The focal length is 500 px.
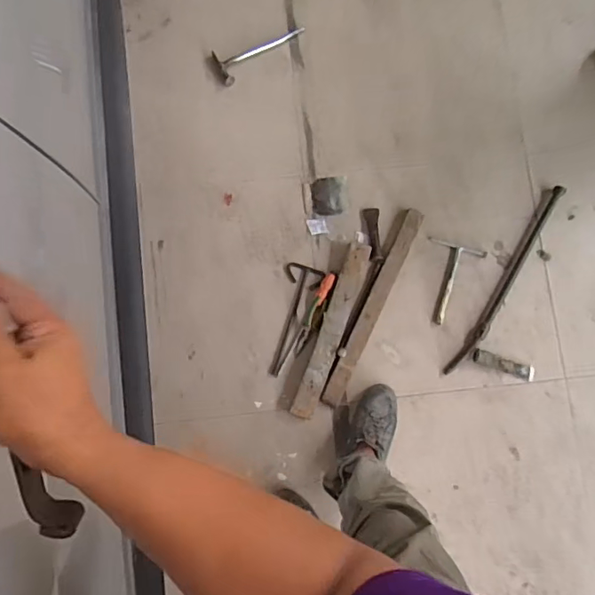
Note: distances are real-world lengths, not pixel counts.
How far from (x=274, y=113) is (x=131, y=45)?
16.08 inches

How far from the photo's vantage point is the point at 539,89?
1272mm

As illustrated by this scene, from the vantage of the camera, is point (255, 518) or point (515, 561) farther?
point (515, 561)

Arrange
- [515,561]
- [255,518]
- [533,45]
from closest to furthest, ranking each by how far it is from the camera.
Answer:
[255,518] < [515,561] < [533,45]

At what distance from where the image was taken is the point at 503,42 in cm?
128.7

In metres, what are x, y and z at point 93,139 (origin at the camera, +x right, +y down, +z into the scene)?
(-0.344, -0.266, 0.843)

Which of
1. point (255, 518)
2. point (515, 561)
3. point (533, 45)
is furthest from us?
point (533, 45)

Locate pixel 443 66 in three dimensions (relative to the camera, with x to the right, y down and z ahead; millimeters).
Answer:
(370, -586, 1272)

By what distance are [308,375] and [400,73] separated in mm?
810

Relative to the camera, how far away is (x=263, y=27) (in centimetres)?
133.8

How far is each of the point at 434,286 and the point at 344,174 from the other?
1.206ft

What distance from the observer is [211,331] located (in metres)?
1.25

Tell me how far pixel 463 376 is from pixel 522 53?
0.83m

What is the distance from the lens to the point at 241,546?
1.046 ft

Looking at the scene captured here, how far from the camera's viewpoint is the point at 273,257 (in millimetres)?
1273

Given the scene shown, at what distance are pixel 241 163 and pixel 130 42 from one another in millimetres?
435

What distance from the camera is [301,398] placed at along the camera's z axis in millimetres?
1193

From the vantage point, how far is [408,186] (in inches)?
50.13

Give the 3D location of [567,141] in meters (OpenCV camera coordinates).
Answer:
(0.658, -0.379, 1.221)

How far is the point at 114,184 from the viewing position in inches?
34.88

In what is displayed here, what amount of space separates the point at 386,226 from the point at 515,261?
13.21 inches

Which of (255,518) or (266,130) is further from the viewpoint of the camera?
(266,130)
